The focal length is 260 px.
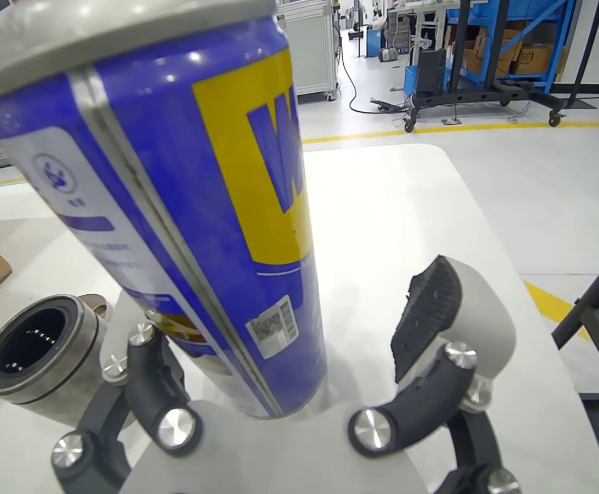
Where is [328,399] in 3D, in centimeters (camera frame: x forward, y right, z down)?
(13.8, 1.5, 8.2)

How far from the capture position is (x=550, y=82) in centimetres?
203.7

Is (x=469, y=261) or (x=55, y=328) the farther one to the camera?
(x=469, y=261)

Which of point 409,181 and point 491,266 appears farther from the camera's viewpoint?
point 409,181

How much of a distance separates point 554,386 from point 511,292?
0.060 metres

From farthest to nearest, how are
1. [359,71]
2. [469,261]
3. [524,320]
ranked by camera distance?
[359,71] > [469,261] > [524,320]

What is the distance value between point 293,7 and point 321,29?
12.63 inches

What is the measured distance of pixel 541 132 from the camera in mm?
1644

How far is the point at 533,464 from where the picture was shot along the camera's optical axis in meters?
0.106

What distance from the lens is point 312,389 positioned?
13.3cm

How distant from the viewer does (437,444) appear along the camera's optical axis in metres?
0.119

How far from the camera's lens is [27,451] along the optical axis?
0.129 metres

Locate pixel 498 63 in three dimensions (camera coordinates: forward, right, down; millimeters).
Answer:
(2062, 1633, -1508)

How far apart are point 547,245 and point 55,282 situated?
1400mm

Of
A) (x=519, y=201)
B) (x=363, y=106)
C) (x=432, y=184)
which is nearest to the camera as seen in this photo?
(x=432, y=184)

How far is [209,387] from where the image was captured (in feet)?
0.494

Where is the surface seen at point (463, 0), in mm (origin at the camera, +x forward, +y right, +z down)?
(1635, 1095, -1641)

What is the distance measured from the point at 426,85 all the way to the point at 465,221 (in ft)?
7.023

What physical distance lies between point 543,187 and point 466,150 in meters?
0.504

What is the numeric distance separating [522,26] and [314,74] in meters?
1.803

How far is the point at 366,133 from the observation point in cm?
199.9

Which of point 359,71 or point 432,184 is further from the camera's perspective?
point 359,71

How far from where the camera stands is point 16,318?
0.387 ft
